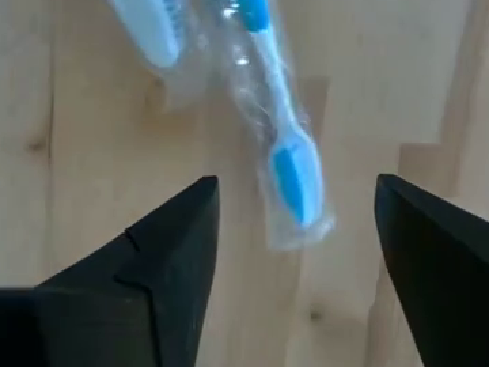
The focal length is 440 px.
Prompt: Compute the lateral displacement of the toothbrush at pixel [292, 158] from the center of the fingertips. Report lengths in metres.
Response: Left: 0.002 meters.

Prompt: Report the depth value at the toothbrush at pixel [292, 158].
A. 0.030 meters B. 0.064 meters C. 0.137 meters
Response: C

